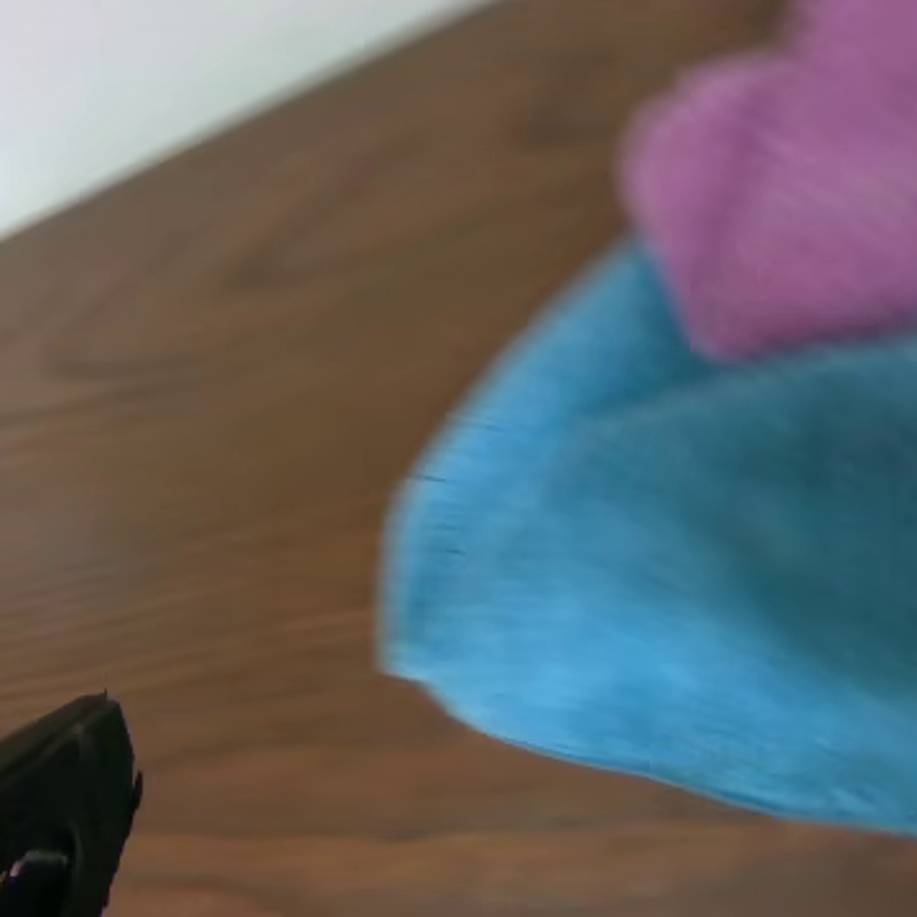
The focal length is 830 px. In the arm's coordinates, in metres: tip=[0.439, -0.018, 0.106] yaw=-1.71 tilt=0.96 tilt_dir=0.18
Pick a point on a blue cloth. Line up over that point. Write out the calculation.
Blue cloth: at (727, 556)
Spot straight below the gripper: (731, 814)
Offset right in the image ~ 0.010 m
Offset up in the image ~ 0.053 m
Image right, in the arm's axes = (cos(yaw), sin(yaw)) = (cos(-1.71), sin(-1.71)) = (-0.139, -0.990)
Image up, in the arm's axes = (-sin(yaw), cos(yaw)) = (0.990, -0.139)
Move = offset right * image right + offset up * image up = 0.010 * (-0.139, -0.990) + 0.053 * (0.990, -0.139) = (0.051, -0.017) m
New position = tip + move = (0.439, -0.018) + (0.051, -0.017) = (0.490, -0.035) m
Length of the move = sqrt(0.051**2 + (-0.017)**2) = 0.054 m
Lined up already (within 0.02 m)? 0.054 >= 0.02, so no
